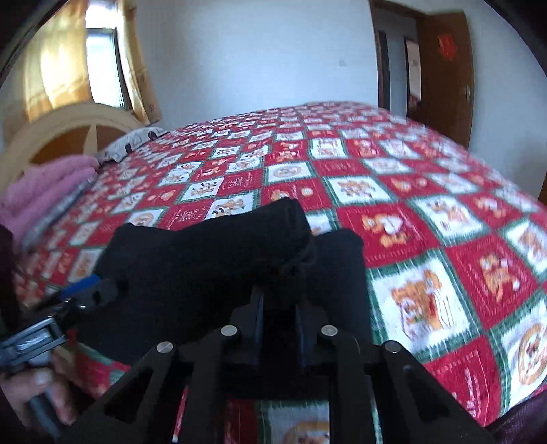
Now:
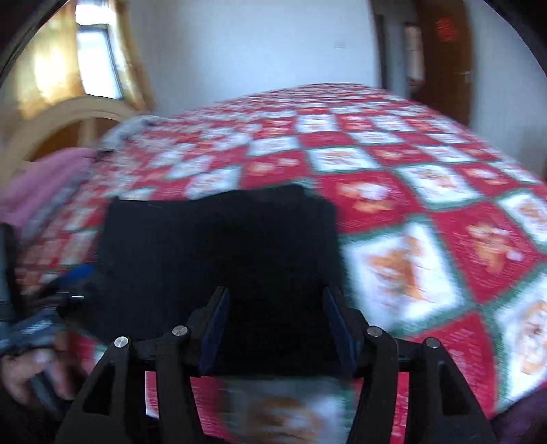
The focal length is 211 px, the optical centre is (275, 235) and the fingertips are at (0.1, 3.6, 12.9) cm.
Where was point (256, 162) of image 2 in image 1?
[272, 190]
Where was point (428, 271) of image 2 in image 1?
[444, 301]
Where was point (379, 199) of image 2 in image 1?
[397, 233]
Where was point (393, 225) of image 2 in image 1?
[411, 258]
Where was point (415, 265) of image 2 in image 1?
[433, 296]
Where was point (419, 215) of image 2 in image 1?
[434, 249]
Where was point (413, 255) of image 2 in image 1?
[431, 287]
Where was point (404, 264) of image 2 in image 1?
[423, 295]
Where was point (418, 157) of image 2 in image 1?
[429, 189]
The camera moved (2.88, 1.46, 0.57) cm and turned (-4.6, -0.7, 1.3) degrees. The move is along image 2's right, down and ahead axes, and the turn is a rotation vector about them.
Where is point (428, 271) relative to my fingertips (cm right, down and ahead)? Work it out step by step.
Same point in image 1: (444, 301)
Lens distortion: too large to triangulate
Estimated depth: about 11.5 cm
Right of the camera: about 10.5 cm
Down from the camera: about 2.5 cm
From the fingertips = (right, down, depth) - fingertips = (10.5, 2.5, 11.5) - (0.1, 3.6, 12.9) = (10.4, -1.1, -1.4) cm
If I closed now, would that point be between the fingertips? no
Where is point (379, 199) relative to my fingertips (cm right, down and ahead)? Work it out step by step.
Same point in image 1: (397, 233)
Lens distortion: too large to triangulate
Estimated depth: about 18.0 cm
Right of the camera: about 9.8 cm
Down from the camera: about -3.4 cm
From the fingertips = (right, down, depth) - fingertips = (9.8, -3.4, 18.0) - (0.1, 3.6, 12.9) = (9.7, -7.0, 5.1) cm
If I closed now, would that point be between the fingertips? no
